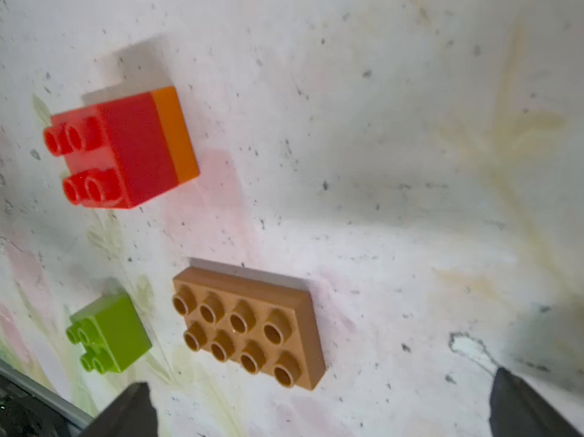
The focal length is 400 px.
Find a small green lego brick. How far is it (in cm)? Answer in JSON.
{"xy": [105, 327], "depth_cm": 20.4}
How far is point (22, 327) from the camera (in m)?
0.35
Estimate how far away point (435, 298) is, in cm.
11.1
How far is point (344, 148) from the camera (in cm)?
11.1
